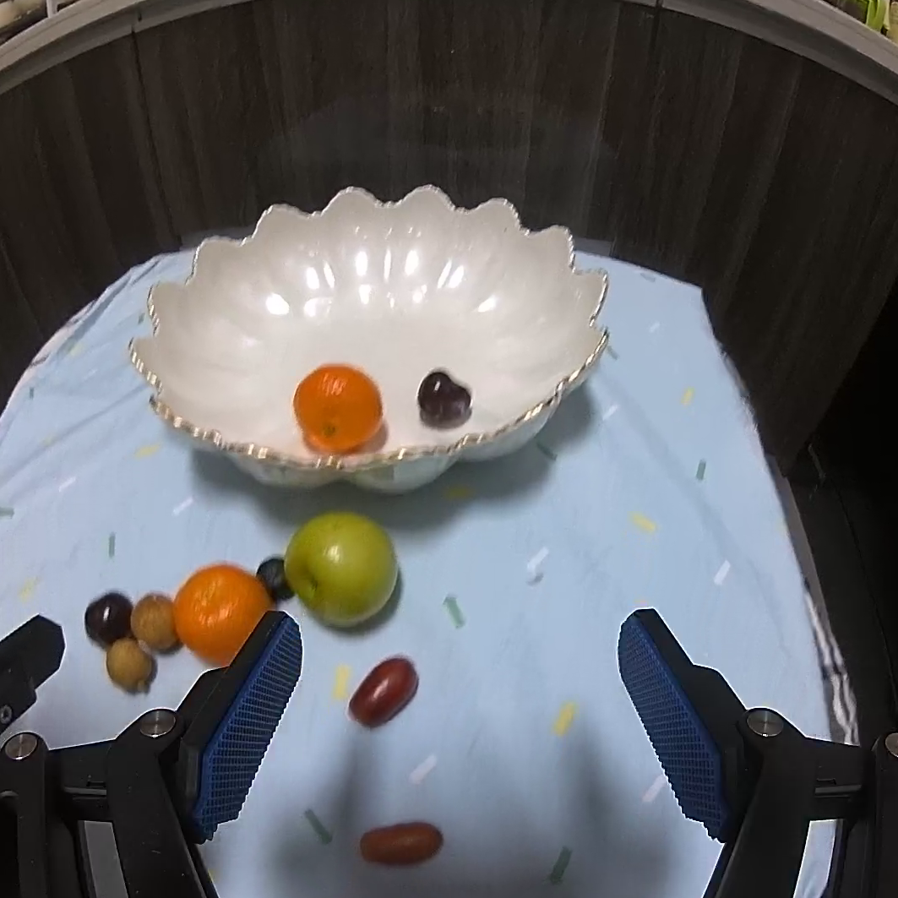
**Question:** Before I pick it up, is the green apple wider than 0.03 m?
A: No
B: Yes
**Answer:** B

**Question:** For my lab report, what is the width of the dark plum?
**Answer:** 0.03 m

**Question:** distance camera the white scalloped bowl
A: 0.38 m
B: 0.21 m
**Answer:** A

